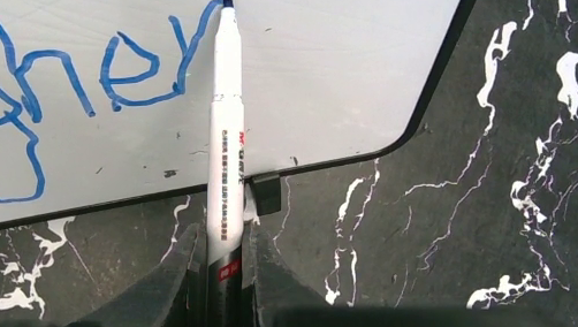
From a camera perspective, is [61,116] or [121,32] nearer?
[121,32]

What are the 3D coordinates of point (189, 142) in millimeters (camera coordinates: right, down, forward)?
(-41, -9, 201)

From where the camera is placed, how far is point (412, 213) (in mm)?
291

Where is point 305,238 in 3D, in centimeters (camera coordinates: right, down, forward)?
(0.9, 4.2, 27.6)

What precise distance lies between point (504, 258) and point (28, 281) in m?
0.27

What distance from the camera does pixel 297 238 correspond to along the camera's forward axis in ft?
0.90

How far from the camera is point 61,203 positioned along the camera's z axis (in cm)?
21.4

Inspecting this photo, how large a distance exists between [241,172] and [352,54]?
2.62 inches

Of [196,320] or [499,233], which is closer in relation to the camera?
[196,320]

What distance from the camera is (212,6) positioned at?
5.83 inches

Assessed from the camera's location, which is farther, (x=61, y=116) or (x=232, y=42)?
(x=61, y=116)

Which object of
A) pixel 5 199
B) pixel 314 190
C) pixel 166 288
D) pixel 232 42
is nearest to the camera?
pixel 166 288

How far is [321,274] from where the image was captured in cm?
27.9

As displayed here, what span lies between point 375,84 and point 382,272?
13.3 centimetres

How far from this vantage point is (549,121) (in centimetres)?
30.9

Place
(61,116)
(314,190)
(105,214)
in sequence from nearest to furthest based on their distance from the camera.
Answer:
(61,116) → (105,214) → (314,190)

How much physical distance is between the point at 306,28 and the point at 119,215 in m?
0.15

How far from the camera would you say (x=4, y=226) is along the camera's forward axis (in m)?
0.22

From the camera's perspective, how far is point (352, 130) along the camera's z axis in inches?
8.58

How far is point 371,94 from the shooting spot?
199mm

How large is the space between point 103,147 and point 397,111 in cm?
12.0

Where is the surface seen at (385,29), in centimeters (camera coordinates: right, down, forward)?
(3.2, -4.5, 17.1)
